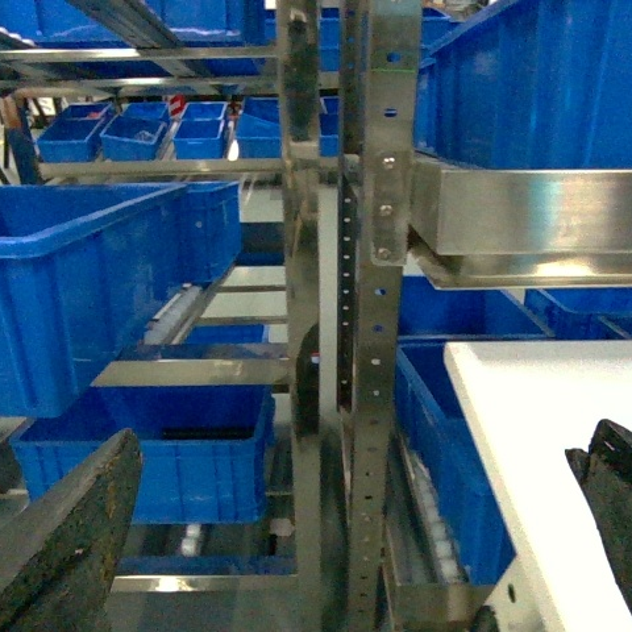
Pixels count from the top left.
camera-to-large blue bin seen at (21, 286) distance (meters):
0.44
lateral correction for the large blue bin seen at (21, 286):
left
